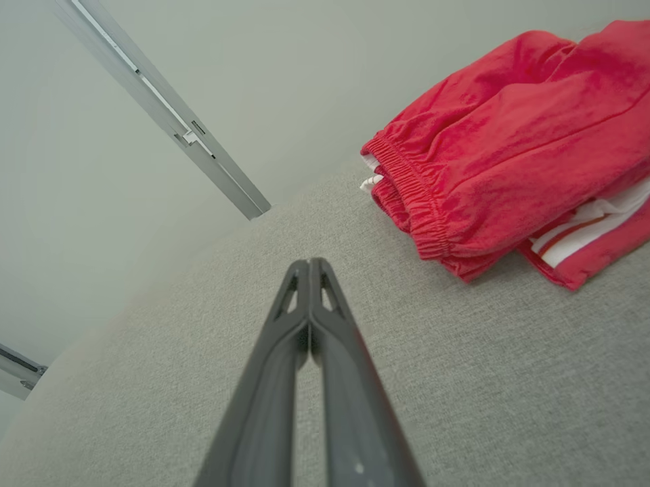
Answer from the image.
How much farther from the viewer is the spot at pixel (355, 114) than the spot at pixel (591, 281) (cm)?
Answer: 54.2 cm
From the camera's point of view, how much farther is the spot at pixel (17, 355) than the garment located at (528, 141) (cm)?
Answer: 87.6 cm
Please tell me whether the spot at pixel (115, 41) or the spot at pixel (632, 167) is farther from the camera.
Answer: the spot at pixel (115, 41)
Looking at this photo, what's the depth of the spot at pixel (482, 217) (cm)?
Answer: 18.4 cm
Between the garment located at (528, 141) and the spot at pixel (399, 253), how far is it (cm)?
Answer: 11.6 cm
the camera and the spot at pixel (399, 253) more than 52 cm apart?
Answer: nope
